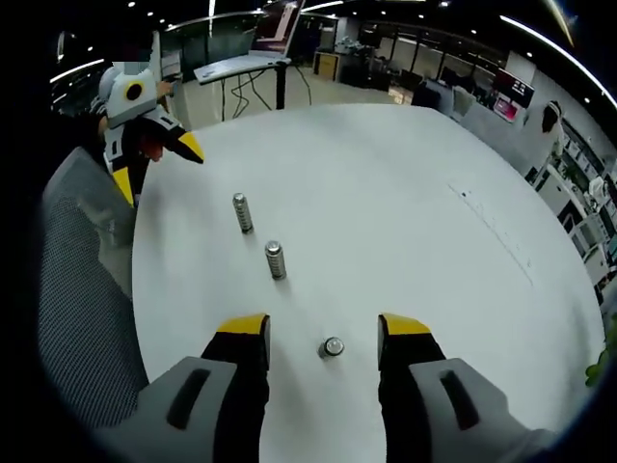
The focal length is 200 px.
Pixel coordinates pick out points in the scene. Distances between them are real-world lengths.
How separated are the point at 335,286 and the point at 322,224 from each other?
8.9 centimetres

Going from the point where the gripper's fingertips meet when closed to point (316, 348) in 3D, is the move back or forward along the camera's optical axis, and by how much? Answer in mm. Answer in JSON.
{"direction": "forward", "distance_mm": 45}

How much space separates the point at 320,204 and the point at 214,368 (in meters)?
0.256

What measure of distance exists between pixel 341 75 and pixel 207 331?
477.7 cm

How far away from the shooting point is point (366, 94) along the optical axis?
312.0 cm

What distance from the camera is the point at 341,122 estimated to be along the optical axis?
503 millimetres

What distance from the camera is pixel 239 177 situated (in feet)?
1.056

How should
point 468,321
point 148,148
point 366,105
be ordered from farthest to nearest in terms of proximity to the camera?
point 366,105 → point 148,148 → point 468,321

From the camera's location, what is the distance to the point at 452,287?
215mm

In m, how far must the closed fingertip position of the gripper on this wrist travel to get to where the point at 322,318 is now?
0.071

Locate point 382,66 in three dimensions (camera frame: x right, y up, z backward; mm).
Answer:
(1468, 3569, -3237)

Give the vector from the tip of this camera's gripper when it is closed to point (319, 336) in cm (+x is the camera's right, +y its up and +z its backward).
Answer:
(0.0, -4.2, -5.3)

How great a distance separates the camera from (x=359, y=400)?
5.36 inches

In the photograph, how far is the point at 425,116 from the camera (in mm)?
691

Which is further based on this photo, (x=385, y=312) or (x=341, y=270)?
(x=341, y=270)

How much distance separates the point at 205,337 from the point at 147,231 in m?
0.199

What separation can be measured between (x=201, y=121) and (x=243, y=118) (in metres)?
2.139

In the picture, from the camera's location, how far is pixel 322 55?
3.271m

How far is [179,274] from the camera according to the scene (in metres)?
0.205

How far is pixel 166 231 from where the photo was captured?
242 mm

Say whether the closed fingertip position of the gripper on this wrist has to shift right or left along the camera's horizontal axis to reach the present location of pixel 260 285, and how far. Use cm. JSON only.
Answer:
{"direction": "left", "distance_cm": 6.3}

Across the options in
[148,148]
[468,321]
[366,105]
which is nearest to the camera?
[468,321]

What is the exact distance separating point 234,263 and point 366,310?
0.512 feet

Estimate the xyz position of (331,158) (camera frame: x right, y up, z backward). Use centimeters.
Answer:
(3.0, 13.4, -37.4)

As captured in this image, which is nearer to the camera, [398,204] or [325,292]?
[325,292]

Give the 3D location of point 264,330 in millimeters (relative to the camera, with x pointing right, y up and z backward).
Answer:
(-25, -50, -90)

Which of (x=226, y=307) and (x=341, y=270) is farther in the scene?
(x=341, y=270)
